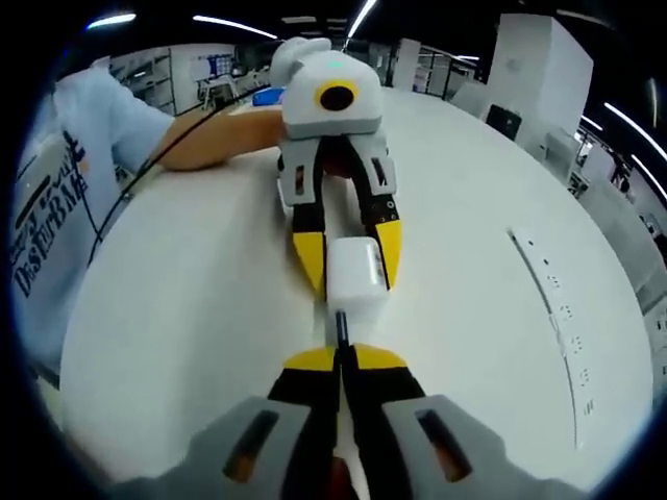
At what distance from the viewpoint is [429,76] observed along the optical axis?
13.301 ft

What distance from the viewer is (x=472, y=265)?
192mm

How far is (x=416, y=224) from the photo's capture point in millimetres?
224

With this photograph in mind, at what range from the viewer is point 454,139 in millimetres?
490

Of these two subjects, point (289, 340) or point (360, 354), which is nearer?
point (360, 354)

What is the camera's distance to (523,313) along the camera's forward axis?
0.156 meters

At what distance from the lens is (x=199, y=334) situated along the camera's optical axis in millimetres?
127

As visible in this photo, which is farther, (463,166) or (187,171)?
(463,166)

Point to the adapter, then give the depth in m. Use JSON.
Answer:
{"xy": [354, 273], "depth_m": 0.136}

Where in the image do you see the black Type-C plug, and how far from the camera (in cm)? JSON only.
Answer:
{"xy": [340, 325], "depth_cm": 13.0}

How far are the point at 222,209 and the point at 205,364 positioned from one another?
169 mm

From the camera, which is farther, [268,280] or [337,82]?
[268,280]

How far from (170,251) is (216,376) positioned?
0.140 metres

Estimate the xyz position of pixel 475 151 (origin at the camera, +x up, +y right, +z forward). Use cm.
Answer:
(25.9, 33.6, 44.9)

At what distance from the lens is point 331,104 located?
0.126 meters

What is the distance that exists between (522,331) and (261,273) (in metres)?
0.239

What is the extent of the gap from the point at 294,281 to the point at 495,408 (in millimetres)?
188

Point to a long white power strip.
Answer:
(562, 313)

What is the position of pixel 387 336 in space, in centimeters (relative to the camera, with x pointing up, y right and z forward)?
(-5.9, 2.9, 14.3)

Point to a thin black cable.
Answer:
(161, 156)

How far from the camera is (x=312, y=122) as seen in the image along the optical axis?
13.6 centimetres
